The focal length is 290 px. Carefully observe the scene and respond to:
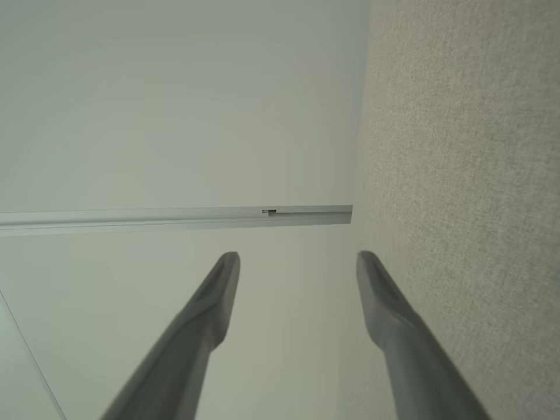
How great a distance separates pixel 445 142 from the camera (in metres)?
0.180

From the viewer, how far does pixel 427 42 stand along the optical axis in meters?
0.206

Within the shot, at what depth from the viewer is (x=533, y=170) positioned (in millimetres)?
117

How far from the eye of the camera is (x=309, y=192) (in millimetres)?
710

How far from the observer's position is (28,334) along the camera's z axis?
817 millimetres

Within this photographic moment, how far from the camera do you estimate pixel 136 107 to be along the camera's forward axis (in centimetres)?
63.1

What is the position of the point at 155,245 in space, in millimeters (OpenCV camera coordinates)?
(-319, 92, 747)

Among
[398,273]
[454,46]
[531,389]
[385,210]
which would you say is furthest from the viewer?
[385,210]

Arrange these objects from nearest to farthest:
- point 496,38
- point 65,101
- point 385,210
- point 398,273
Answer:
point 496,38 < point 398,273 < point 385,210 < point 65,101

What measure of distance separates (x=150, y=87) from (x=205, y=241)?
0.364m

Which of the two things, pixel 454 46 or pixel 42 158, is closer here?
pixel 454 46

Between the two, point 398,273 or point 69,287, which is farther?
point 69,287

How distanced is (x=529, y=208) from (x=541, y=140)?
28mm

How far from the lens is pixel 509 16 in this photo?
0.133 meters

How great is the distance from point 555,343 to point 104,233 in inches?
32.64

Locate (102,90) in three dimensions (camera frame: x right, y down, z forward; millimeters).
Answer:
(-363, -244, 618)

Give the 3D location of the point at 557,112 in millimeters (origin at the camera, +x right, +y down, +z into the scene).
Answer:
(109, -39, 107)

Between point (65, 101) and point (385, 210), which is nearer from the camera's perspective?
point (385, 210)

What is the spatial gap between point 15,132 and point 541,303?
2.906 feet

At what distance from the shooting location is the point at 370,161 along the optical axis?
0.321 m

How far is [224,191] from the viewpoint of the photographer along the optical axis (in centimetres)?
70.1

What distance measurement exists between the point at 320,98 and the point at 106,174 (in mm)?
509

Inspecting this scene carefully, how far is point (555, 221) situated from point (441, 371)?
9.4 cm
